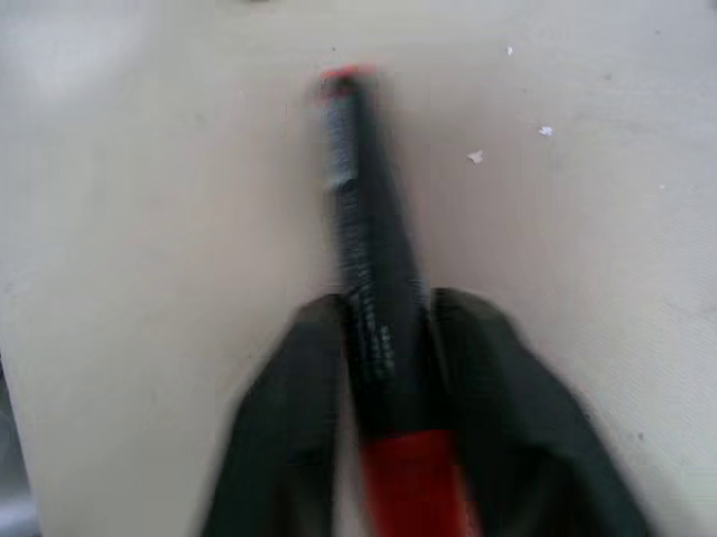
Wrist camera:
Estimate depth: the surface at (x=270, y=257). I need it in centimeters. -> From the viewpoint of this photo, the surface at (x=270, y=257) is 11.1 centimeters away.
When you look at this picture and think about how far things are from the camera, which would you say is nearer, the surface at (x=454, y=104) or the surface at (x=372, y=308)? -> For the surface at (x=454, y=104) versus the surface at (x=372, y=308), closer to the camera is the surface at (x=372, y=308).
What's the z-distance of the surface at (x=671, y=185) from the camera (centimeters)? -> The surface at (x=671, y=185) has a depth from the camera of 10.4 centimeters.
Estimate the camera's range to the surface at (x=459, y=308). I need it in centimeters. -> The surface at (x=459, y=308) appears at a camera distance of 8.2 centimeters.
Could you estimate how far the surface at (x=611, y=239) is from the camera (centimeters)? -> The surface at (x=611, y=239) sits 10.1 centimeters from the camera.
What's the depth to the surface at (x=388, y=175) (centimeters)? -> The camera is separated from the surface at (x=388, y=175) by 10.1 centimeters.
